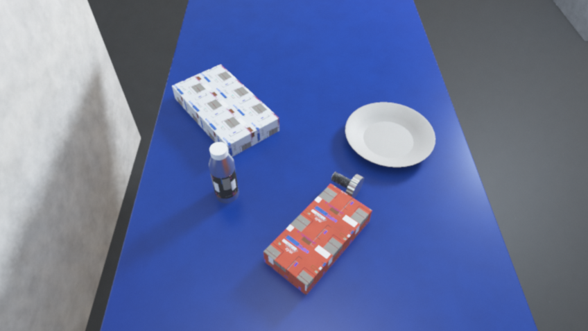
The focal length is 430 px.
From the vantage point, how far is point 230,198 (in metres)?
0.806

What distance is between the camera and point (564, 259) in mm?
1454

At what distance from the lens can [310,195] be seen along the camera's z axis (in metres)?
0.829

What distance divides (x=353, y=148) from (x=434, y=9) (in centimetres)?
194.3

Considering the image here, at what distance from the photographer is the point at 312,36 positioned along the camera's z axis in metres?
1.168

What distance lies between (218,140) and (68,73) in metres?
0.609

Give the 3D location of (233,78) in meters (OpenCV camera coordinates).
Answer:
(-0.140, -0.200, 0.989)

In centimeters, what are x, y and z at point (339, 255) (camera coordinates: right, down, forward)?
(7.9, 15.6, 74.2)

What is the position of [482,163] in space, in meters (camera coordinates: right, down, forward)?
(0.762, -0.008, 1.725)

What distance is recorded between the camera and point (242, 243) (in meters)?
0.760

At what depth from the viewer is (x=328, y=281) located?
71.6cm

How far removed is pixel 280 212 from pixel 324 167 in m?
0.141

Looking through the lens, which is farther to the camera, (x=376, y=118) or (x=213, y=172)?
(x=376, y=118)

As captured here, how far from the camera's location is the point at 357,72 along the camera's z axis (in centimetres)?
107.0

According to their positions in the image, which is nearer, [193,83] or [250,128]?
[250,128]

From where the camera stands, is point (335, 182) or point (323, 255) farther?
point (335, 182)

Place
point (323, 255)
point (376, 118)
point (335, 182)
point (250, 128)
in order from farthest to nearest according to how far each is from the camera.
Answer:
point (376, 118) > point (250, 128) > point (335, 182) > point (323, 255)

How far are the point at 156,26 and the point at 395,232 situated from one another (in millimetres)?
2020

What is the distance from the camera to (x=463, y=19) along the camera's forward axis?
2.399m

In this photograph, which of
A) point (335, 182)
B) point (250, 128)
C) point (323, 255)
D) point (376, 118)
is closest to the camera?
point (323, 255)

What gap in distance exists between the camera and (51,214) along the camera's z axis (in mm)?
1118

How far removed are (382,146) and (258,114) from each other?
0.273 m

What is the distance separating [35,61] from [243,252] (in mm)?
744
